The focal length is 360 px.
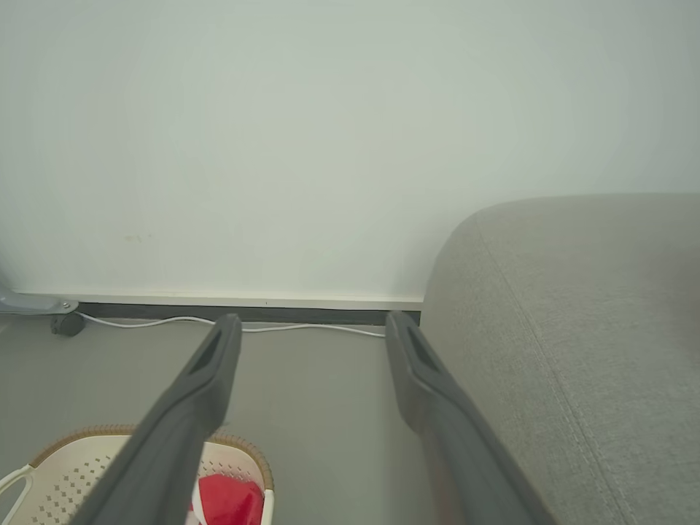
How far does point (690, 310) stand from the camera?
26.2cm

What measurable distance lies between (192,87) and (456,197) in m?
0.459

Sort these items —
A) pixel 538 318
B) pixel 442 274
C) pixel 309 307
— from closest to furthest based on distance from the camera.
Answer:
pixel 538 318
pixel 442 274
pixel 309 307

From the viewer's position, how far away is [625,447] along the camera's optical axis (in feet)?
0.659

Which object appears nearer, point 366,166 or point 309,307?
point 366,166

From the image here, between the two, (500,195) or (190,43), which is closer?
(190,43)

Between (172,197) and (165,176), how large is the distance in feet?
0.130

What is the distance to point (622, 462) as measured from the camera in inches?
7.73

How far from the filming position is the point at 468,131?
0.582 metres

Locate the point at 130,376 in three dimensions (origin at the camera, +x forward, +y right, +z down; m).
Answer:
(0.657, -0.439, 0.227)

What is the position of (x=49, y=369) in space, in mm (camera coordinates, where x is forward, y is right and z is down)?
(665, -629, 222)

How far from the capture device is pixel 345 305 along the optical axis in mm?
768

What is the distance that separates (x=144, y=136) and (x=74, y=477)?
0.522m

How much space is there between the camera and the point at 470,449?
0.066m

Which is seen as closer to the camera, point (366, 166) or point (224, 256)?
point (366, 166)

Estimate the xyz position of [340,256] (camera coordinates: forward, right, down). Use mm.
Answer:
(713, -22, -13)

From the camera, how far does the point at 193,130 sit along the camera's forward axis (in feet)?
1.905

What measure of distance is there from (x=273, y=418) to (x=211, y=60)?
1.878 feet

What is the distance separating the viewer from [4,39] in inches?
19.69

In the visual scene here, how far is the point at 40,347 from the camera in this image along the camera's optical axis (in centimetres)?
71.9

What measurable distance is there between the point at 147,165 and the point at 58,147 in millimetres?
165

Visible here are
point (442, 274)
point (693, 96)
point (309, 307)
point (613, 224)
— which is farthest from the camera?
point (309, 307)

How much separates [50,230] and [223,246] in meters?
0.375
